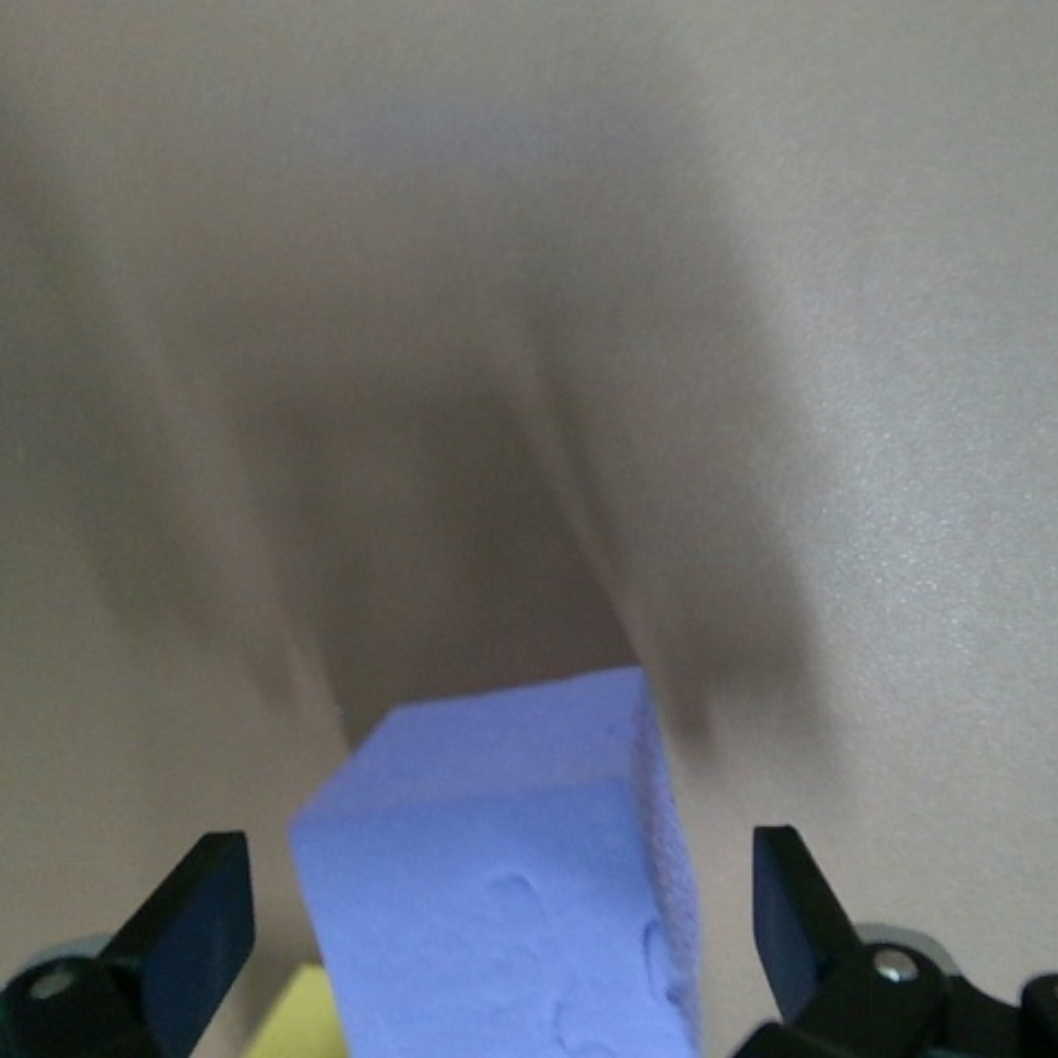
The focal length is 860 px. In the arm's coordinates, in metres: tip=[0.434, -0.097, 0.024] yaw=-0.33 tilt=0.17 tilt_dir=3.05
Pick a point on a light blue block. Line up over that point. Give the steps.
Light blue block: at (494, 869)
Where the gripper would land: (504, 842)
Offset right in the picture ≈ 0.006 m
Offset up in the picture ≈ 0.014 m (measured parallel to the ground, though from here the point appears below the landing spot)
Picture right, in the arm's axes = (cos(yaw), sin(yaw)) = (cos(-0.33), sin(-0.33)) = (0.946, -0.324)
Picture up, in the arm's axes = (-sin(yaw), cos(yaw)) = (0.324, 0.946)
Move = offset right * picture right + offset up * picture up = 0.006 * (0.946, -0.324) + 0.014 * (0.324, 0.946) = (0.010, 0.011) m
Target = tip + move = (0.434, -0.097) + (0.010, 0.011) = (0.444, -0.086) m
Distance to move = sqrt(0.010^2 + 0.011^2) = 0.015 m
Already lined up (within 0.02 m)? 0.015 < 0.02, so yes
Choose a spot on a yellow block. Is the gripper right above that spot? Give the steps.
Yellow block: at (303, 1023)
Where the gripper would land: (504, 842)
Offset right in the picture ≈ -0.048 m
Offset up in the picture ≈ -0.050 m
Picture right, in the arm's axes = (cos(yaw), sin(yaw)) = (cos(-0.33), sin(-0.33)) = (0.946, -0.324)
Picture up, in the arm's axes = (-sin(yaw), cos(yaw)) = (0.324, 0.946)
Move = offset right * picture right + offset up * picture up = -0.048 * (0.946, -0.324) + (-0.050) * (0.324, 0.946) = (-0.062, -0.032) m
Target = tip + move = (0.434, -0.097) + (-0.062, -0.032) = (0.372, -0.129) m
Distance to move = sqrt((-0.062)^2 + (-0.032)^2) = 0.070 m
Lined up (within 0.02 m)? 0.070 >= 0.02, so no
